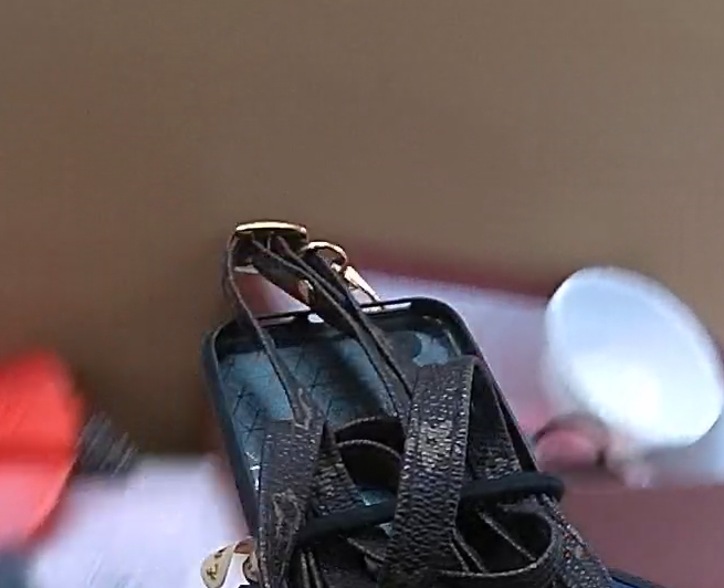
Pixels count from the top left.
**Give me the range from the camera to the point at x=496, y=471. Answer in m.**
0.149 m

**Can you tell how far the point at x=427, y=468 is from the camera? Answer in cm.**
13.0 cm

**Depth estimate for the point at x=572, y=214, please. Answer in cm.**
47.0 cm

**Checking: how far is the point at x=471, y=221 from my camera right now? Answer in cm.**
44.7 cm

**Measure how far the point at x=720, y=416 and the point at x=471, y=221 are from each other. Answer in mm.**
188 mm

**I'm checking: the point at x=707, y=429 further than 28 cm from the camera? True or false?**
True

